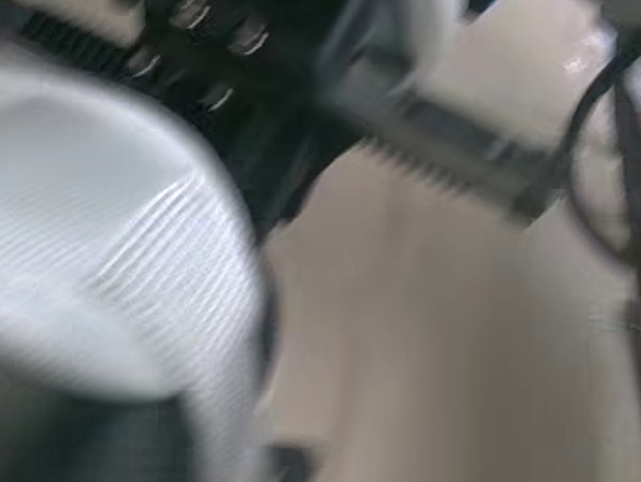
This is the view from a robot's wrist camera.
(1) How far do you reckon point x=377, y=446 is from point x=361, y=2?
Options: 0.062 m | 0.105 m
Solution: 0.105 m
(2) How far do you reckon point x=415, y=6 is from point x=336, y=137?
Options: 0.097 m | 0.028 m | 0.052 m
Solution: 0.028 m
(3) How far do you reckon point x=439, y=270 is from point x=160, y=414?
Options: 0.086 m | 0.158 m | 0.025 m | 0.046 m
Solution: 0.158 m
(4) For this photo, is point x=415, y=6 or point x=160, y=414 closer to the camera?
Options: point x=160, y=414 | point x=415, y=6
Solution: point x=160, y=414
(5) From where this photo was taken, how far away is point x=377, y=446?
Options: 0.080 m | 0.375 m | 0.174 m | 0.037 m
Solution: 0.174 m
(6) So how much further back is point x=333, y=407 than point x=361, y=2, then?
Options: 0.205 m | 0.103 m | 0.052 m
Solution: 0.052 m
(7) distance from camera to point x=336, y=137?
Options: 0.230 m | 0.050 m | 0.083 m | 0.139 m
Solution: 0.139 m
